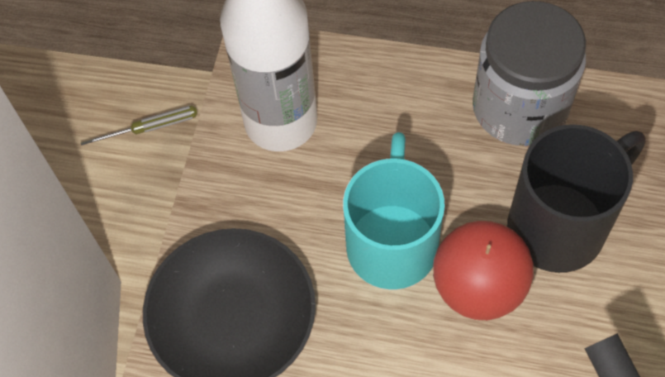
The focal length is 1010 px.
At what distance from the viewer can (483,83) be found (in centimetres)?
75.4

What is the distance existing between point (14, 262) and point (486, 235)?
1.057ft

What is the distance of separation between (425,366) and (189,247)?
19.2cm

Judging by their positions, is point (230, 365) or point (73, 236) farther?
point (230, 365)

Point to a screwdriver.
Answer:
(154,122)

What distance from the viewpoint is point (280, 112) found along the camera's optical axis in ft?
2.46

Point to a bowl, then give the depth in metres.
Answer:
(229, 309), 0.741 metres

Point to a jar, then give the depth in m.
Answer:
(528, 71), 0.716 m

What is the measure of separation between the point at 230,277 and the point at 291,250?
2.00 inches

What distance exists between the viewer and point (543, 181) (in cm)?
76.7

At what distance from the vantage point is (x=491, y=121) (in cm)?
77.8

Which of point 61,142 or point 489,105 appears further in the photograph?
point 61,142

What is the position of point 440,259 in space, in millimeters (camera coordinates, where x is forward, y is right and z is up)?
(703, 76, -49)

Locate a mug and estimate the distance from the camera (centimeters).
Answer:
(572, 188), 77.2 centimeters

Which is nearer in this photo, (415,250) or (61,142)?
(415,250)

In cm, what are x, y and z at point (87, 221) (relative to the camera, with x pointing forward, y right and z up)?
(78.2, -19.0, -2.6)

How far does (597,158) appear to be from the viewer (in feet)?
2.36

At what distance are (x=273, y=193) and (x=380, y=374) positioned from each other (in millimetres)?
166

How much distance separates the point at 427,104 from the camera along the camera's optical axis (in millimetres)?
817

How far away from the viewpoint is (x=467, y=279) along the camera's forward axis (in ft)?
2.25

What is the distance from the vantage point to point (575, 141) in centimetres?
71.4
